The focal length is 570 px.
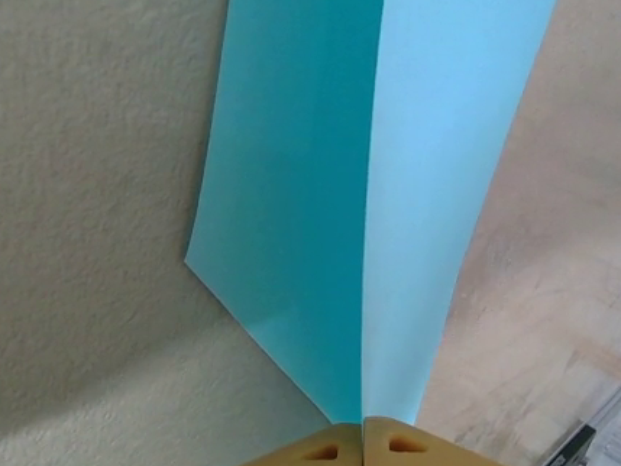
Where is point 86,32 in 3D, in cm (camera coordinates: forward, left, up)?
(7.0, 2.7, 2.4)

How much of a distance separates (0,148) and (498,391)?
0.791ft

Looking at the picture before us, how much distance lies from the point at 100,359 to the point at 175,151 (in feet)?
0.117

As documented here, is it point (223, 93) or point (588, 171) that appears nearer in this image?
point (223, 93)

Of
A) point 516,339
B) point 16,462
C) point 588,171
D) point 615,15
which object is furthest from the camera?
point 516,339

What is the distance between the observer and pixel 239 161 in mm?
83

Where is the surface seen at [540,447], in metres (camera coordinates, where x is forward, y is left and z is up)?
(0.396, -0.167, -0.156)

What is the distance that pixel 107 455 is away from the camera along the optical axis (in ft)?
0.335

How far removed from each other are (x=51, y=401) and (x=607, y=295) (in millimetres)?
334

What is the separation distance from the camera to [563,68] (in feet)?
0.535

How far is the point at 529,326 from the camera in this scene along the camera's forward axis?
0.815ft

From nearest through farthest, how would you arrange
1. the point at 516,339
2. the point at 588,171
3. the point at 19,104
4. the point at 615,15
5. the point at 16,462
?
the point at 19,104
the point at 16,462
the point at 615,15
the point at 588,171
the point at 516,339

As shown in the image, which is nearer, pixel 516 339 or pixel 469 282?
pixel 469 282

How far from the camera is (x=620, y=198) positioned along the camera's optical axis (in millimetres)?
265

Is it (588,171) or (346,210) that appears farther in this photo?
(588,171)

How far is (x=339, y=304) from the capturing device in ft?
0.280

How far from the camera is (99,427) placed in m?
0.098

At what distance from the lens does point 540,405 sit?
33.5 cm

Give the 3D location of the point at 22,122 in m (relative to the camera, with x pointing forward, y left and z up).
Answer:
(0.069, 0.034, 0.013)

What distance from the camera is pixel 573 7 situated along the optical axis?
0.152m

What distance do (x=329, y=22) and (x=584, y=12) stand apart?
4.74 inches

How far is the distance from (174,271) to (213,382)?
0.030m
